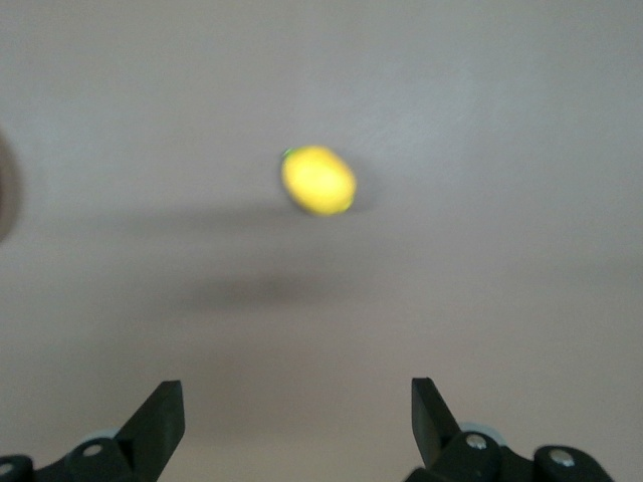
| less depth (the spot at pixel (83, 30) vs the spot at pixel (562, 462)) | the spot at pixel (562, 462) |
| the spot at pixel (362, 424) depth estimate | 19.6 inches |
| sensor-to-spot at pixel (470, 212) distance | 18.1 inches |
| the spot at pixel (386, 70) ↔ the spot at pixel (83, 30) distance | 13.7 inches |
| the spot at pixel (274, 171) range from camera | 18.0 inches |
